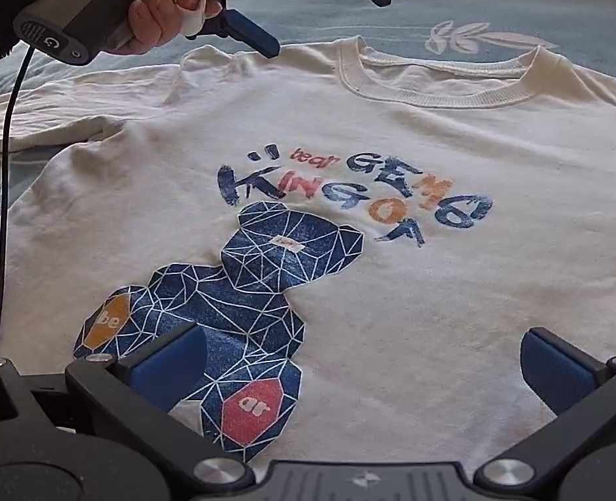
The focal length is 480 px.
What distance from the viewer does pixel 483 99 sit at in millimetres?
286

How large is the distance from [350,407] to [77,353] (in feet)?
0.385

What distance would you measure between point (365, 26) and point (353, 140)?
220 mm

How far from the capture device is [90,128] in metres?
0.342

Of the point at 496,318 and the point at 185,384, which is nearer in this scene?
the point at 185,384

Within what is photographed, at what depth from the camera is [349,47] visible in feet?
1.222

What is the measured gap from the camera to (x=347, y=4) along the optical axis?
498mm

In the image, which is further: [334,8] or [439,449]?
[334,8]

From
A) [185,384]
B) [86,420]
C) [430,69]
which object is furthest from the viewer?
[430,69]

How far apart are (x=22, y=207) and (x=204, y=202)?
0.141 metres

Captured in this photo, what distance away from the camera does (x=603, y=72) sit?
29.9cm

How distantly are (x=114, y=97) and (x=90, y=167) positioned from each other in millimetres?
127

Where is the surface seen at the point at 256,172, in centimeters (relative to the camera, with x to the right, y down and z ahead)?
(-2.9, -4.3, 27.0)

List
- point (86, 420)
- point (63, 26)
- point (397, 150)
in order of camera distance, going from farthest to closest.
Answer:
point (397, 150), point (63, 26), point (86, 420)

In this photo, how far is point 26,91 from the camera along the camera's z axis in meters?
0.473

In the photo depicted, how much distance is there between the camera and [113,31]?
0.204 metres

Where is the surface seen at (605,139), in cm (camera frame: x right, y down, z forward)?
(16.5, -6.1, 23.3)

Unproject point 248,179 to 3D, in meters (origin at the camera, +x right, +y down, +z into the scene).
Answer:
(-0.033, -0.039, 0.267)

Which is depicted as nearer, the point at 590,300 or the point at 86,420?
the point at 86,420

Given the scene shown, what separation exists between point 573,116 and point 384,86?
0.427ft

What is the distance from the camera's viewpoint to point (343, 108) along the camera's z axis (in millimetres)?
313

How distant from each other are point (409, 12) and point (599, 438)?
0.477 meters

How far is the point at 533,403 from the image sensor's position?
143 millimetres
